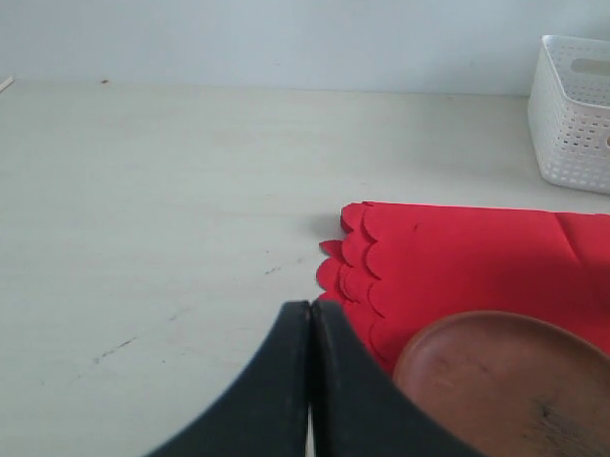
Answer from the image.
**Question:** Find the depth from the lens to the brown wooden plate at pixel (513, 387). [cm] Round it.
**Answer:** 29 cm, roughly.

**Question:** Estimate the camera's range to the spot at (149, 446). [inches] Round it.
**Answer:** About 11 in.

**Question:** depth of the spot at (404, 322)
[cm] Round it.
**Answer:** 33 cm or so.

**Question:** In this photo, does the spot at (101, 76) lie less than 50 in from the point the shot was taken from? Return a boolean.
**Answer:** True

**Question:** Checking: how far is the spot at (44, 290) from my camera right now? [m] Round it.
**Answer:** 0.35 m, roughly.

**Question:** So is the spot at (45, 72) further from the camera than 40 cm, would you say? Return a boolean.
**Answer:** True

